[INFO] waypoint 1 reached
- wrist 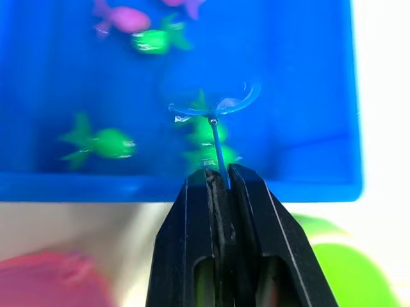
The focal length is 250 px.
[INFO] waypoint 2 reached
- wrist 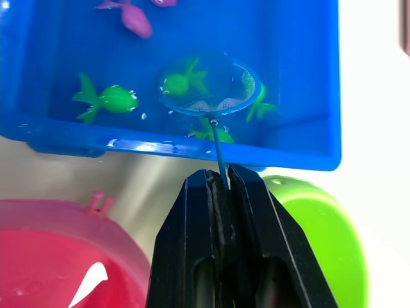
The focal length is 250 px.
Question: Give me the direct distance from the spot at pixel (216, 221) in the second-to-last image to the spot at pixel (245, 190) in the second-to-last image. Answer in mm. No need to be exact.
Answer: 12 mm

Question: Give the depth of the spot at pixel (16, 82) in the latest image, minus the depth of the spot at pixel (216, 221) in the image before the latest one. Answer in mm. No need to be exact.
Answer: 31 mm

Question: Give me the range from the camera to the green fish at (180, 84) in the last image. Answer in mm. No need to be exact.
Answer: 176 mm

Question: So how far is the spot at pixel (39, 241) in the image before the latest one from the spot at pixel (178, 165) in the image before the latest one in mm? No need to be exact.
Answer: 104 mm

